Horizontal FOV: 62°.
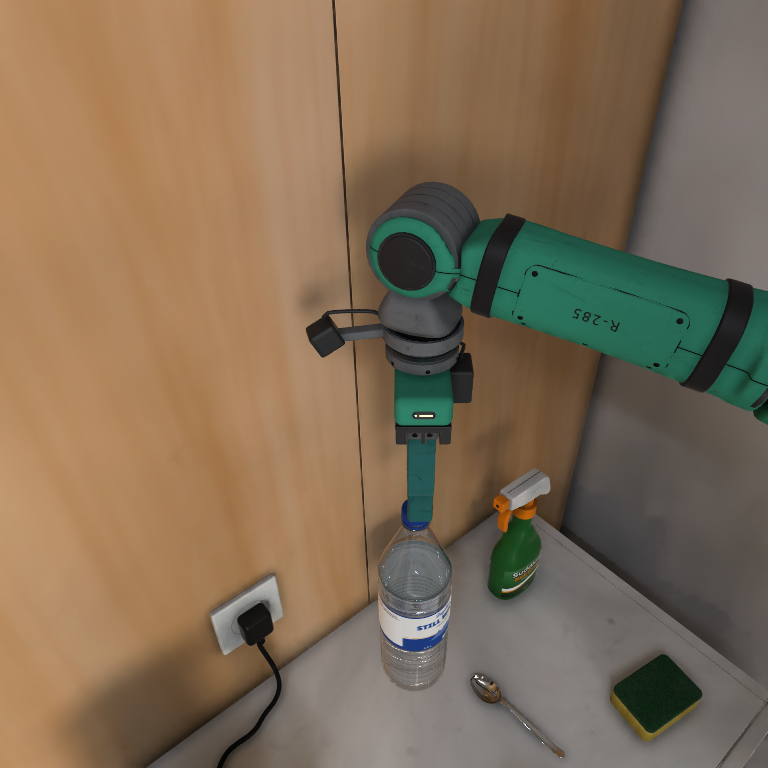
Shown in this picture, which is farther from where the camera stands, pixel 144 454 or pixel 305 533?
pixel 305 533

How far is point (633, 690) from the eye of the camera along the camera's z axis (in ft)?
2.632

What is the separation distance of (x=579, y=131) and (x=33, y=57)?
1.874 feet

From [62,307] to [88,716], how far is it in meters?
0.466

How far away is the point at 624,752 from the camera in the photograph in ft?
2.543

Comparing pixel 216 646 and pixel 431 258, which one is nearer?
pixel 431 258

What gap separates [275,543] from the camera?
73.1 centimetres

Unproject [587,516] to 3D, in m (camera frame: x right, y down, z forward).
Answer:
(0.400, 0.260, 1.247)

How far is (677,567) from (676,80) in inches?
30.97

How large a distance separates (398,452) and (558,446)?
0.428 m

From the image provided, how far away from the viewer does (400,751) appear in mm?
781

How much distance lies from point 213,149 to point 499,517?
22.88 inches

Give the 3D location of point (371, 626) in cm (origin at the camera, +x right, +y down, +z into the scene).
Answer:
(-1.8, 34.9, 91.4)

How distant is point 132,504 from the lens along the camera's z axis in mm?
571

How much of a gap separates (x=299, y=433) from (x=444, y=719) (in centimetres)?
43.5

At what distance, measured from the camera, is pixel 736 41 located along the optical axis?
717mm

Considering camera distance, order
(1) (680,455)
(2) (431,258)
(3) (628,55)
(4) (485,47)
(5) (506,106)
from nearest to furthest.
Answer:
(2) (431,258)
(4) (485,47)
(5) (506,106)
(3) (628,55)
(1) (680,455)

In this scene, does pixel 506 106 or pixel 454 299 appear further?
pixel 506 106

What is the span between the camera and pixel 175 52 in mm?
416

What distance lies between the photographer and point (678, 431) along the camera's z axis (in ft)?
3.267

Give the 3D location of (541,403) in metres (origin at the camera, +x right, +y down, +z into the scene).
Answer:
(0.248, 0.031, 0.998)

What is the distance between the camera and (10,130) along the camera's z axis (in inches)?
14.89

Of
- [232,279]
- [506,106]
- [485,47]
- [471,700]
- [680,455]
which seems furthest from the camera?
[680,455]
